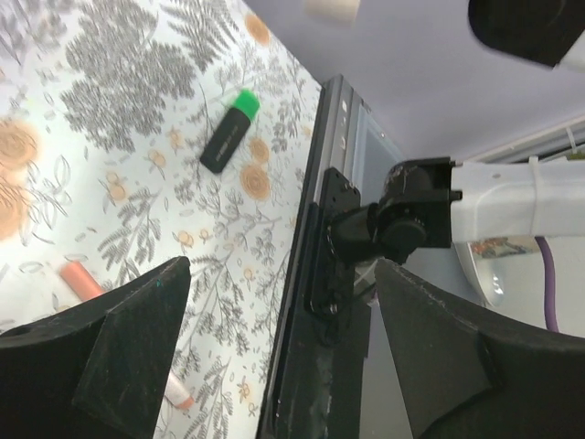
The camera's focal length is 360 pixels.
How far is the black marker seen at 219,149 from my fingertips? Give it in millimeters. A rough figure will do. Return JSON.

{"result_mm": 202}

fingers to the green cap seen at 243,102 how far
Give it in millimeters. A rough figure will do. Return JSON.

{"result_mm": 257}

